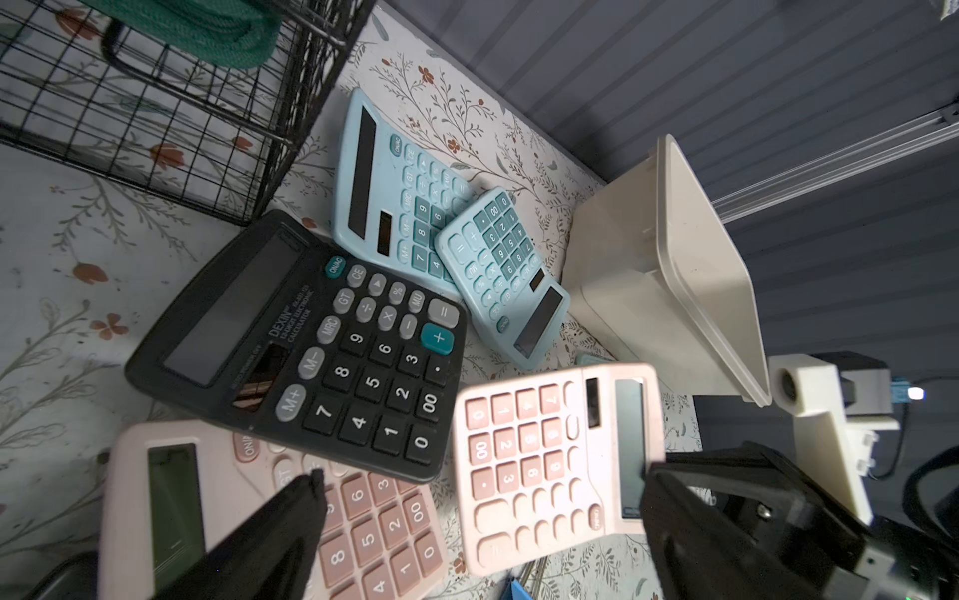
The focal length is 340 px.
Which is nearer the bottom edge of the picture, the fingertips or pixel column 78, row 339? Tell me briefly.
The fingertips are nearer the bottom of the picture than pixel column 78, row 339.

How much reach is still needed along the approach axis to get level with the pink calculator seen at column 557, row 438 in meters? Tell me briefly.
About 0.090 meters along the axis.

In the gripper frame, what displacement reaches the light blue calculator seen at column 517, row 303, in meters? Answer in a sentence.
Shift 0.038 meters to the right, 0.063 meters down and 0.230 meters forward.

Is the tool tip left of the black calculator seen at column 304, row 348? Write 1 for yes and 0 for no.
0

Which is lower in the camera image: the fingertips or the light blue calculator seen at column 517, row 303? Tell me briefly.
The fingertips are lower in the camera image.

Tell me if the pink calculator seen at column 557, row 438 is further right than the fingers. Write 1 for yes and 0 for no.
1

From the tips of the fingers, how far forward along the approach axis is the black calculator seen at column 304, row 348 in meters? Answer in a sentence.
I'd say 0.086 meters.

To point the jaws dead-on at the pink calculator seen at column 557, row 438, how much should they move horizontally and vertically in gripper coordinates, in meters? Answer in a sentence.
In the gripper's own frame, pointing the fingers straight at the pink calculator seen at column 557, row 438 calls for a shift of 0.050 meters to the right and 0.081 meters down.

